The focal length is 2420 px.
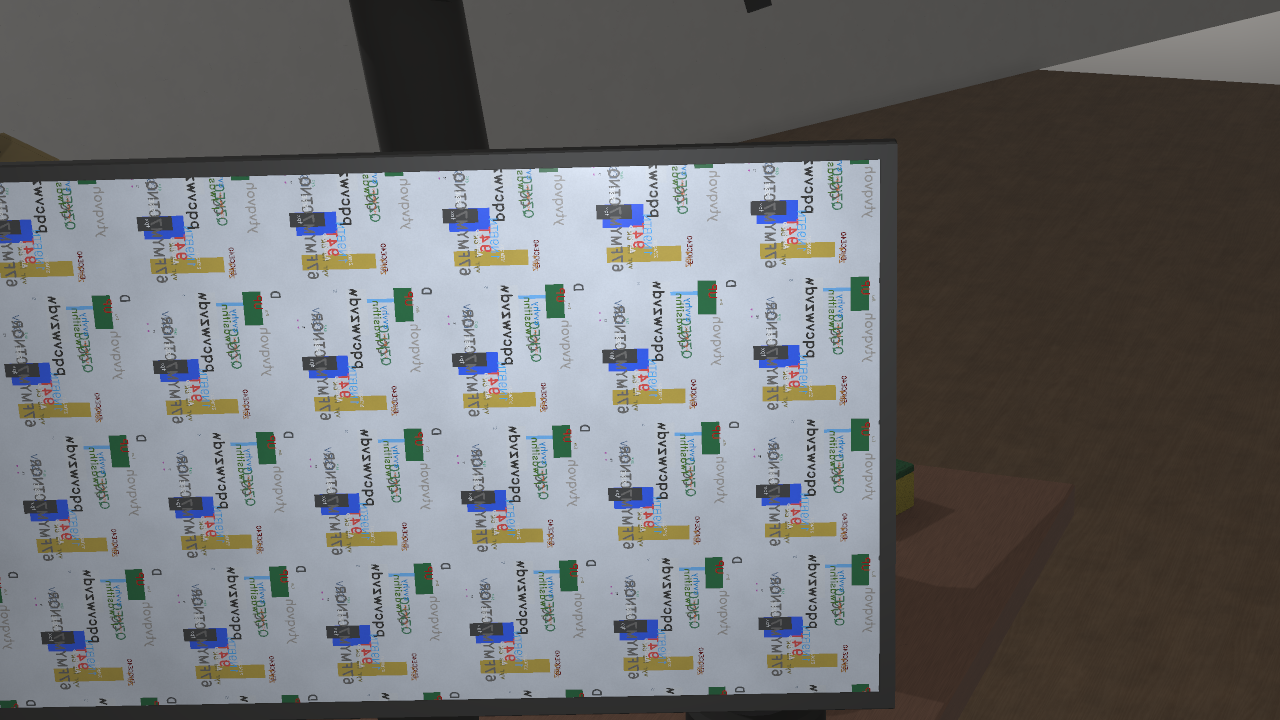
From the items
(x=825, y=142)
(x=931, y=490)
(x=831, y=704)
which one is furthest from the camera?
(x=931, y=490)

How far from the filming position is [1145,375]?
4.240 metres

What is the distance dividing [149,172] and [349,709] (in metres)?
0.328

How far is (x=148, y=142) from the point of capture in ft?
15.765

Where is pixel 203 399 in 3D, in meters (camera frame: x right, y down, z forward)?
(-0.235, 0.021, 1.299)

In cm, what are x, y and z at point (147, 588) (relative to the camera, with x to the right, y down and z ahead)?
(-27.3, 12.7, 134.0)

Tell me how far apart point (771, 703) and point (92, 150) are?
11.875 feet

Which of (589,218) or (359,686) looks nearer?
(589,218)

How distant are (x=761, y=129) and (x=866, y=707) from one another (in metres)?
4.480

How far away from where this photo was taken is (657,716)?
5.410 ft

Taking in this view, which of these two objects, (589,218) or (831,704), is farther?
(831,704)

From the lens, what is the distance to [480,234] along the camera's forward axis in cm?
126.3

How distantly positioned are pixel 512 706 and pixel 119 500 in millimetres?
247

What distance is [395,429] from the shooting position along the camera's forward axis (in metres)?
1.303

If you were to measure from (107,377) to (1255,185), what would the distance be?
4.315 meters

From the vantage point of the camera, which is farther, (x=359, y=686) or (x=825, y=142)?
(x=359, y=686)

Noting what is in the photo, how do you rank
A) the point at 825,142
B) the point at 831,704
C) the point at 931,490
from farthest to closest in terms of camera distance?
the point at 931,490, the point at 831,704, the point at 825,142

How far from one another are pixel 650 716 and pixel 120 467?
1.574ft

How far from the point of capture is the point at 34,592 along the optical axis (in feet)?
4.406

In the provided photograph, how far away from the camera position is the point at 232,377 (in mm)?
1295

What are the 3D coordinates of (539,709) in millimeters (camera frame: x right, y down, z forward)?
(-57, 197, 1362)

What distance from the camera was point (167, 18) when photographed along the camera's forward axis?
475.9cm

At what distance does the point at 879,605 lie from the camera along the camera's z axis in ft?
4.378
